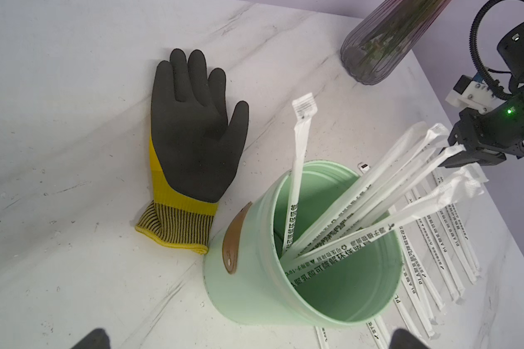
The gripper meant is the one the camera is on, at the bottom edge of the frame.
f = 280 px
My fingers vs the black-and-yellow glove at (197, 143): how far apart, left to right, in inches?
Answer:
Looks like 2.5in left.
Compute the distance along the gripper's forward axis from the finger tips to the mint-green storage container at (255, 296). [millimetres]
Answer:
Estimated 84mm.
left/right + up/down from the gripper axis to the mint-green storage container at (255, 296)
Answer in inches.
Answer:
Go 0.1in right and 2.7in down.
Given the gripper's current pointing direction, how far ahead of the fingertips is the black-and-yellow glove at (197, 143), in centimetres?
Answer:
24.8cm.
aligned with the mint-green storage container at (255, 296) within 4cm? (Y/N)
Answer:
N.
